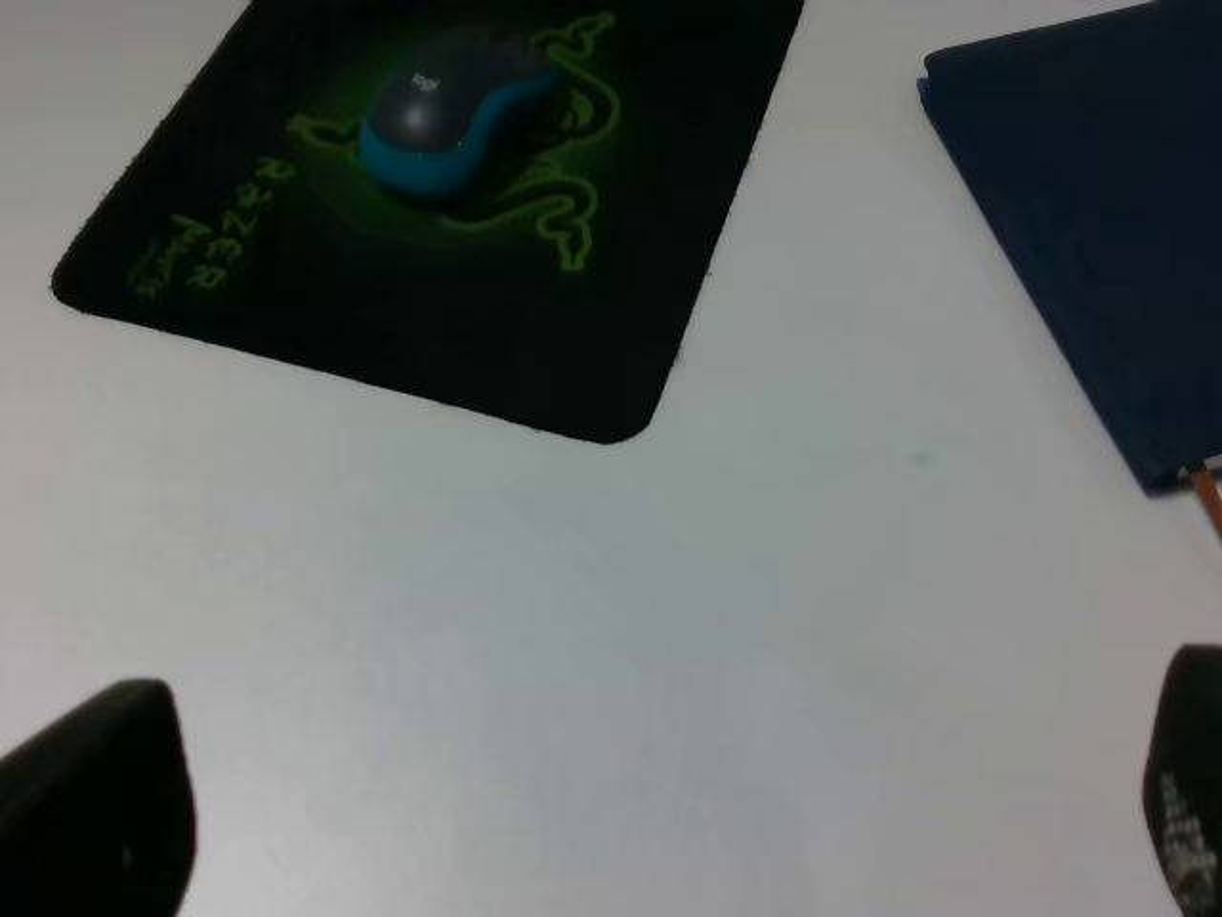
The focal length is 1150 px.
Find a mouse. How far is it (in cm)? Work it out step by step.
Position in the image: (451, 94)
Edge pixels: (398, 62), (491, 142)
Size in the image = sqrt((491 - 398)^2 + (142 - 62)^2) = 123 px
Real size: about 5.0 cm
Depth = focal length * real size / size in the image = 1150 * 5.0 / 123 = 46.7 cm
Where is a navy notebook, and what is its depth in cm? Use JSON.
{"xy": [1079, 128], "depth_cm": 46.0}
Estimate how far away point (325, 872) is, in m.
0.337
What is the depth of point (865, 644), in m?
0.367
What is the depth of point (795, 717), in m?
0.356
